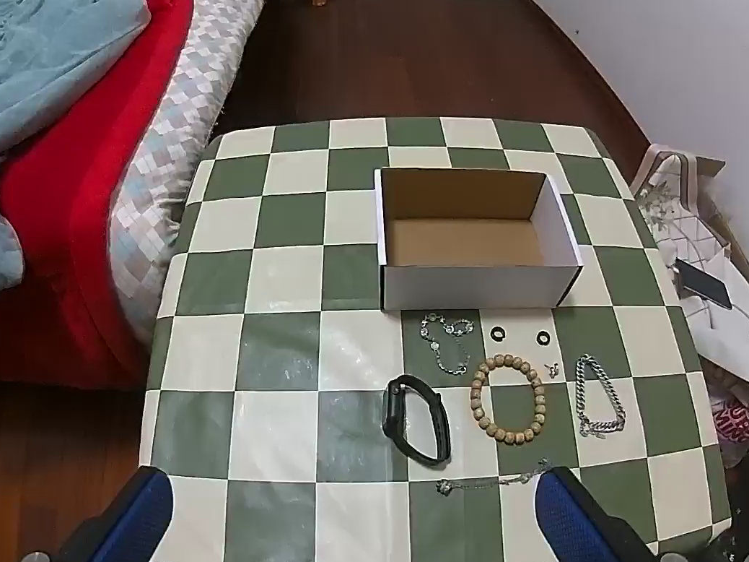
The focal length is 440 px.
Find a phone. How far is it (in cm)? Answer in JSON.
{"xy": [690, 278], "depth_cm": 65.9}
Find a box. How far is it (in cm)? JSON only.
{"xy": [465, 239], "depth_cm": 43.3}
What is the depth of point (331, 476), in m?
0.339
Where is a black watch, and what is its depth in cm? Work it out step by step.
Location: (393, 396)
Edges: (416, 378), (416, 461)
Size in pixels = 461 - 378 = 83 px
Real size ~ 6.6 cm
Depth = focal length * real size / size in pixels = 440 * 6.6 / 83 = 35.0 cm
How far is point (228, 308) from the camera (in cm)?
41.4
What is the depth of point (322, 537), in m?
0.316
